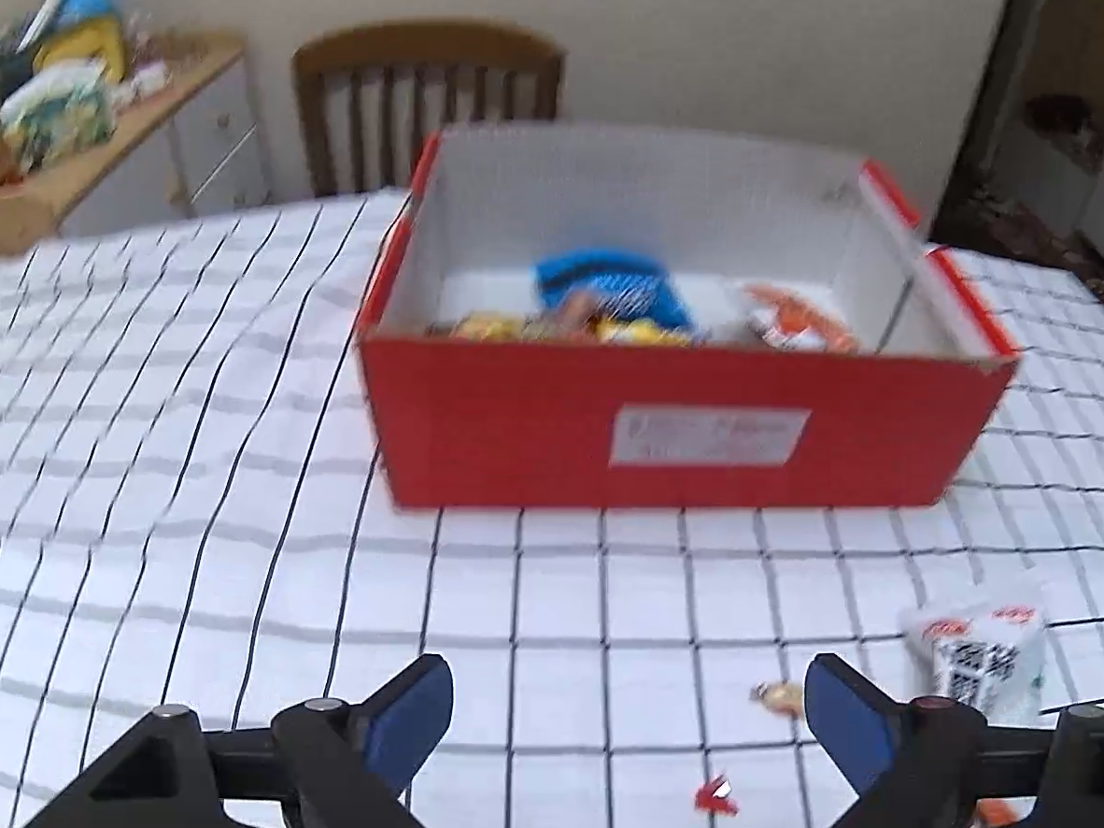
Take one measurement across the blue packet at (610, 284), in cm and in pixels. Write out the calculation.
True span ≈ 8.8 cm
Edge pixels: (536, 272), (677, 296)
Span in pixels = √((677 - 536)² + (296 - 272)²) = 143 px
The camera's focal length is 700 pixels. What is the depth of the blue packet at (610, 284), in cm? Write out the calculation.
Depth = focal length · true span / span in pixels = 700 · 8.8 / 143 = 43.1 cm
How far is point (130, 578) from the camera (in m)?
0.27
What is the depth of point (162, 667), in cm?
24.8
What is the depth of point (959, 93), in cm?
102.9
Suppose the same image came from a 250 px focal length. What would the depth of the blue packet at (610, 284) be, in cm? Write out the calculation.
Depth = focal length · true span / span in pixels = 250 · 8.8 / 143 = 15.4 cm
